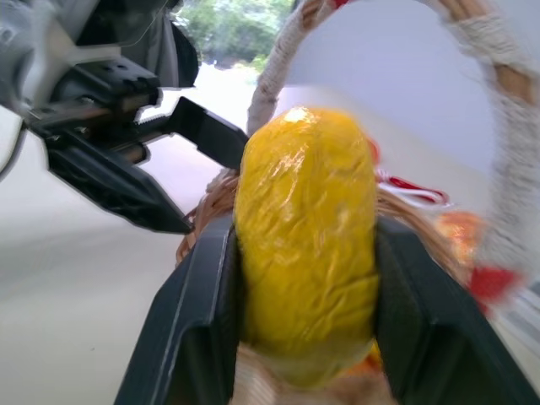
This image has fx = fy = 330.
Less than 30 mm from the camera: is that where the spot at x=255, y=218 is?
no
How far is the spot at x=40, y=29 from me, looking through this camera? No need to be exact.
152 mm
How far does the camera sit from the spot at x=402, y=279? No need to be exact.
63 mm
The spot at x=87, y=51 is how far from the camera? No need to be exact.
167 mm
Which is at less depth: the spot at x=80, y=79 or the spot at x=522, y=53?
the spot at x=522, y=53
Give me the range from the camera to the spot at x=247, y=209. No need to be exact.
78 mm
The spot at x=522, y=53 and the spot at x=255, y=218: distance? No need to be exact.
120 mm
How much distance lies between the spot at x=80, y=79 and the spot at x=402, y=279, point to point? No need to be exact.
171 mm
